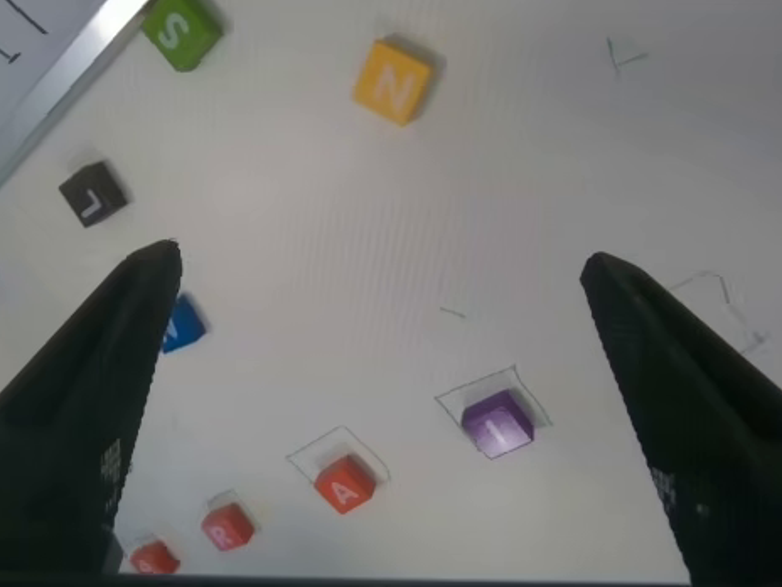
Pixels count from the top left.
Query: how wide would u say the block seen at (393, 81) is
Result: Best guess: 3.0 centimeters.
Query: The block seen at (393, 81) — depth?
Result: Around 25.2 centimeters.
